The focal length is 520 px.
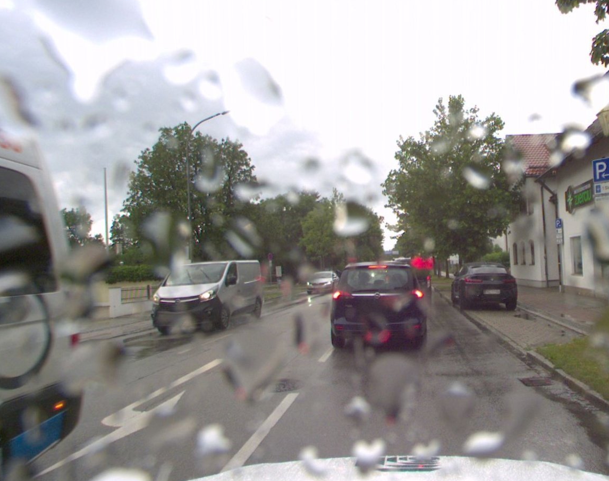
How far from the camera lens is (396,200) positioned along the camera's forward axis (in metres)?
35.2

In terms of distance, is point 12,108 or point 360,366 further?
point 360,366

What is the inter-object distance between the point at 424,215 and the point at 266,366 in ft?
79.6

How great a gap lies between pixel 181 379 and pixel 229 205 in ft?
90.8

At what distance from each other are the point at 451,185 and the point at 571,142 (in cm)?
2343

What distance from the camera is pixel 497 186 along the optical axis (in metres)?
29.9

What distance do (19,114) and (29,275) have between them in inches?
43.7

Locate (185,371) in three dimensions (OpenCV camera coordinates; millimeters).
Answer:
(-1721, 2001, 8246)

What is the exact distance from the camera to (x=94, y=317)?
13.2 ft

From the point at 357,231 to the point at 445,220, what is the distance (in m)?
36.0

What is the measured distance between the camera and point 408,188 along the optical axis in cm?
2994

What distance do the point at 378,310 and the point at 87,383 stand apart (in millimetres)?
5768

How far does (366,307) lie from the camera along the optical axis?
8952 mm

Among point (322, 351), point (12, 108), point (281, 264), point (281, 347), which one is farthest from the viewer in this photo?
point (281, 264)

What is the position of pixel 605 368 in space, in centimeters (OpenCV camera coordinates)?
(395, 165, 613)

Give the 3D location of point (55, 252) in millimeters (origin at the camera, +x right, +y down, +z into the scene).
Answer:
(-1539, 87, 3623)

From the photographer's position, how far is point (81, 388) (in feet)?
12.2

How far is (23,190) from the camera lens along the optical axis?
3.63 m

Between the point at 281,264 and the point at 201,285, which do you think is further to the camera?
the point at 281,264

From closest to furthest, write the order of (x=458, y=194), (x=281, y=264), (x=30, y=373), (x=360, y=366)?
1. (x=30, y=373)
2. (x=360, y=366)
3. (x=458, y=194)
4. (x=281, y=264)

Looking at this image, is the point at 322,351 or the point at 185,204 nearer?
the point at 322,351

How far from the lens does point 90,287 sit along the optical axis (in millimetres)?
3890

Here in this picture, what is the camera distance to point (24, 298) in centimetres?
338
